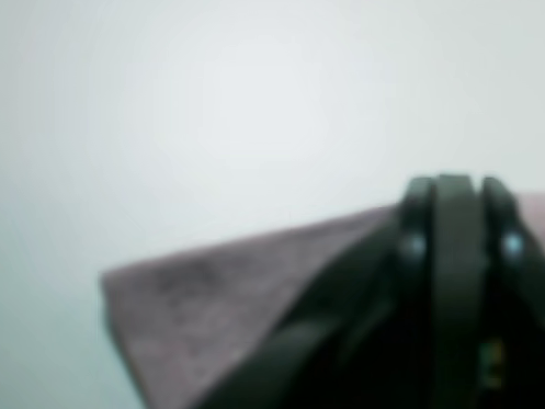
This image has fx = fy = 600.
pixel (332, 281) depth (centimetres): 9.3
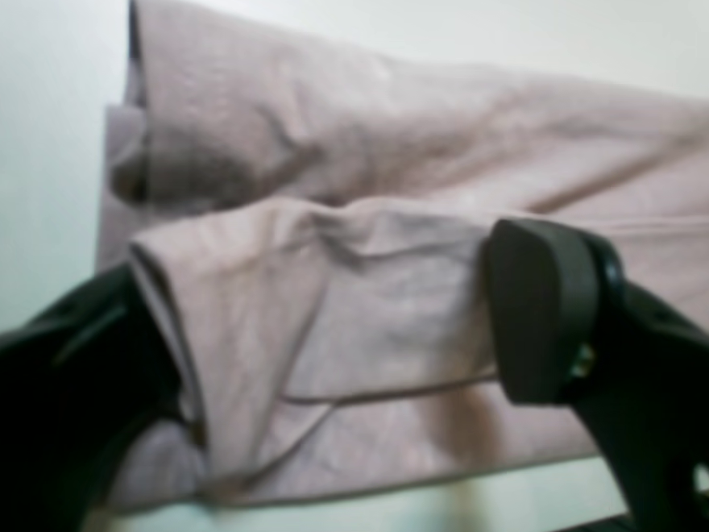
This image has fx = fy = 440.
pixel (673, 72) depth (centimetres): 18.1
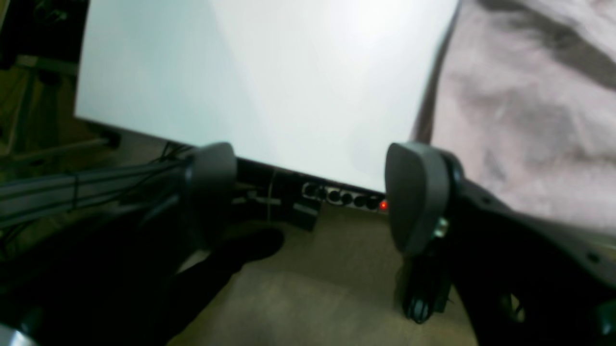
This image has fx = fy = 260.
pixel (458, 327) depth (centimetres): 88.8
